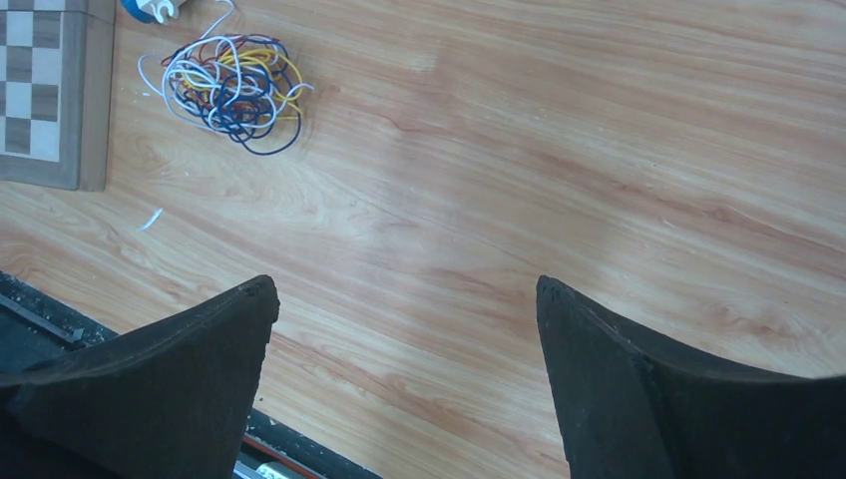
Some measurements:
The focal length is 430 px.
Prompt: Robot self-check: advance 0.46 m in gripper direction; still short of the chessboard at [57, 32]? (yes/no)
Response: no

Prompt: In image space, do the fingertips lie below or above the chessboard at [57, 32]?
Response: The fingertips appear below the chessboard at [57, 32] in the picture.

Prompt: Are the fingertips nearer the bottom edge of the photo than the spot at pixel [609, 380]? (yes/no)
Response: No.

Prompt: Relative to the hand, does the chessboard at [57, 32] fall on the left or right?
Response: Easy: left.

